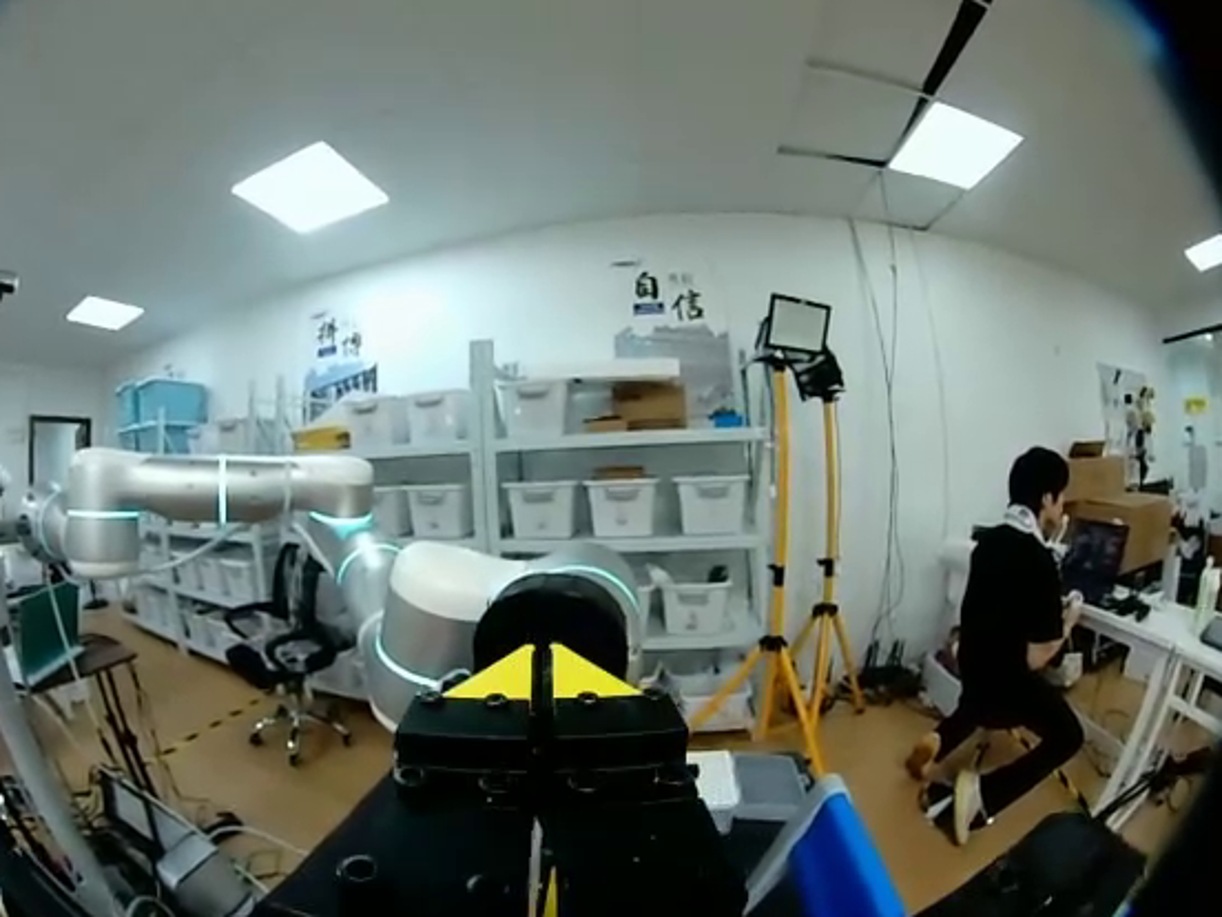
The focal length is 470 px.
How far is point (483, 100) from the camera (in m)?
1.331
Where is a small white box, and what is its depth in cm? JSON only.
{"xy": [543, 506], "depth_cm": 187.3}
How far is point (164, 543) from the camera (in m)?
2.519
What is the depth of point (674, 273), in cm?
222.8
